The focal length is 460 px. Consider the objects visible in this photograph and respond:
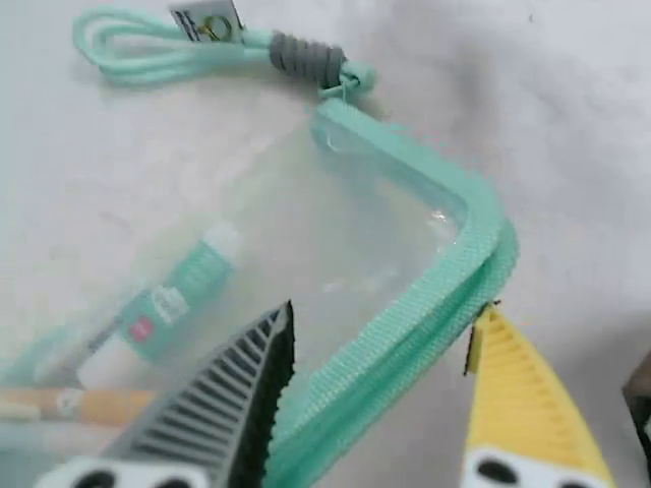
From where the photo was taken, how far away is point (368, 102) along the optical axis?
0.720 feet

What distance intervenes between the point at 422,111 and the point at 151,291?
0.15m

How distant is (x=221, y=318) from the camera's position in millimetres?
198

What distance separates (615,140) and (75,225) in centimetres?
25.3

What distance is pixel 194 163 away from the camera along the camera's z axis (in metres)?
0.22

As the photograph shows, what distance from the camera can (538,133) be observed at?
21.1 cm

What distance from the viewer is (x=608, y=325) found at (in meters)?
0.20

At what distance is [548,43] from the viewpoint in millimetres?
216

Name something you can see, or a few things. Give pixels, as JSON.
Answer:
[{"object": "pencil", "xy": [91, 405]}, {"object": "teal tube", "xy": [183, 286]}]

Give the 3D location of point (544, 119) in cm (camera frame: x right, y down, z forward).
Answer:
(10.1, -5.8, 21.2)

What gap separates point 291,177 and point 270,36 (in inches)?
2.78

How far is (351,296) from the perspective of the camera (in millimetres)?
206

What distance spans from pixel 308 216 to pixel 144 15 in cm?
13.2

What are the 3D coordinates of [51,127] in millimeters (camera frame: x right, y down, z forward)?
(-136, -59, 229)

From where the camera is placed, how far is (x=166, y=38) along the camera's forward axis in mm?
233
